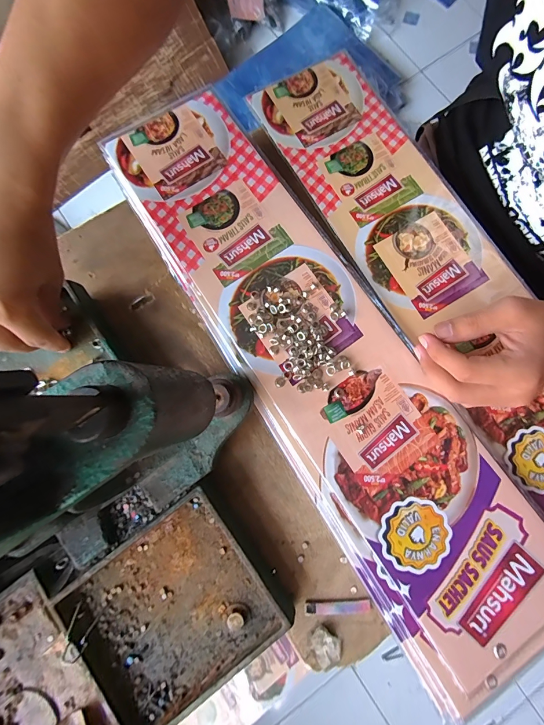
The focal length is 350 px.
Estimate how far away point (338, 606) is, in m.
0.288
